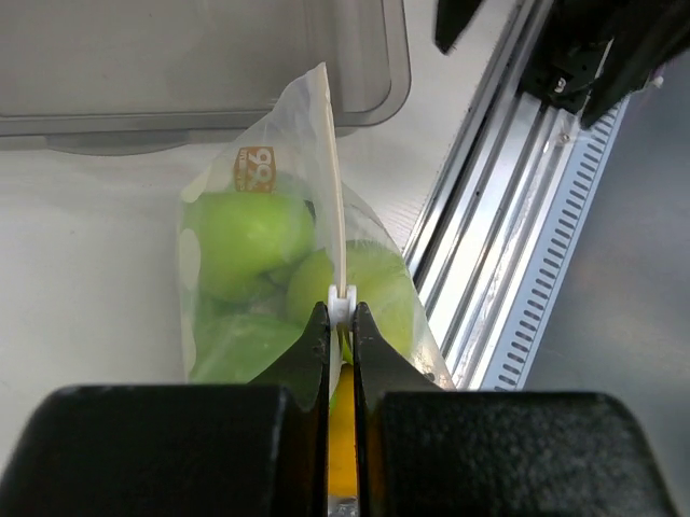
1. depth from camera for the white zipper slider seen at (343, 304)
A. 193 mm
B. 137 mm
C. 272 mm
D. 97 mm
B.
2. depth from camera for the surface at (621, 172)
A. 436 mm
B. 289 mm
A.
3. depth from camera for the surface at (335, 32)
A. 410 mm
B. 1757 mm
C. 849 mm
A.
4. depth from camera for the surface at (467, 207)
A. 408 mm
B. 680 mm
A.
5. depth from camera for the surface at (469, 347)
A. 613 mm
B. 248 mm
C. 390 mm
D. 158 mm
C.
